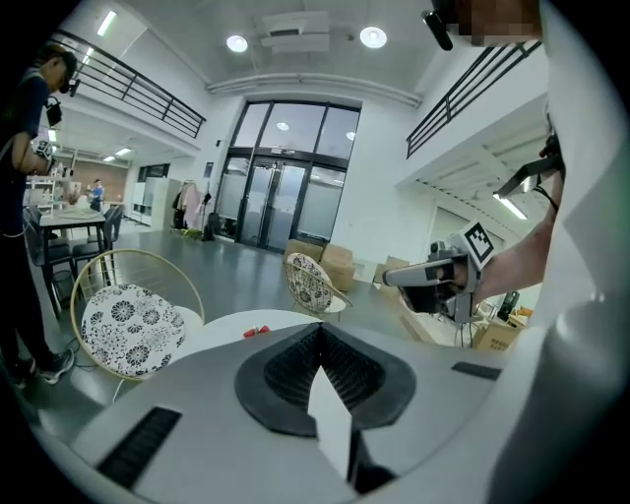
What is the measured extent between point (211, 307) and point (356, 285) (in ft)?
8.670

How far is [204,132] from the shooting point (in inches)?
126.59

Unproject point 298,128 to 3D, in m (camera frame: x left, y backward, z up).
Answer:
(0.483, -3.372, 3.297)

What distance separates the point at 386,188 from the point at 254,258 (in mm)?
3440

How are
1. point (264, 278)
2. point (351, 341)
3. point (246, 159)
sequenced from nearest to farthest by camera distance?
1. point (351, 341)
2. point (264, 278)
3. point (246, 159)

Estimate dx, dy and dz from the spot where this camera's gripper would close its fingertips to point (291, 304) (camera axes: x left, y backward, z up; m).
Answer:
(0.334, -1.774, -0.674)

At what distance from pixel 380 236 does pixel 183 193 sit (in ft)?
17.083

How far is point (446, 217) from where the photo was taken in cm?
311.9

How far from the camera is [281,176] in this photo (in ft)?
11.924

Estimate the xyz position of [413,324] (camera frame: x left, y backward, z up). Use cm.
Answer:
(-154.5, -197.5, -118.9)

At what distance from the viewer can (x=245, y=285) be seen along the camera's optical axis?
78.63 inches

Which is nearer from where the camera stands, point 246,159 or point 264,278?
point 264,278

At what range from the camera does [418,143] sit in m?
2.423

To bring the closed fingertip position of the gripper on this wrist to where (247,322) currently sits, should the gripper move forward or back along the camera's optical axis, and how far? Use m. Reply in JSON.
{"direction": "forward", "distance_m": 0.288}

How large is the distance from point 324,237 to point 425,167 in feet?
8.683

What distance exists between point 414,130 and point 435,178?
121.4cm

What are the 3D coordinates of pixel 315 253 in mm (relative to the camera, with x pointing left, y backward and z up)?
(23, -3151, -80)

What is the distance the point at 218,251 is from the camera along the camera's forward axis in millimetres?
2950

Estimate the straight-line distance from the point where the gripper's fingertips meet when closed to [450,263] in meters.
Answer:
0.202

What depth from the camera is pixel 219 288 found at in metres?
1.728

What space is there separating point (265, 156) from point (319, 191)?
1814 mm

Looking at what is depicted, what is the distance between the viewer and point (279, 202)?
3735 mm

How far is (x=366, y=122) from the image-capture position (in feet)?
9.782

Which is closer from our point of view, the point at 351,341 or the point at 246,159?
the point at 351,341

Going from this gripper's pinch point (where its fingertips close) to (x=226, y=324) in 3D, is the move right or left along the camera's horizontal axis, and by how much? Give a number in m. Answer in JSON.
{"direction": "left", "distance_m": 0.265}

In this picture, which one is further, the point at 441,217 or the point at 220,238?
the point at 220,238

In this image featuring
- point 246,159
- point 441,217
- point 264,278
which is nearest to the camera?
point 264,278
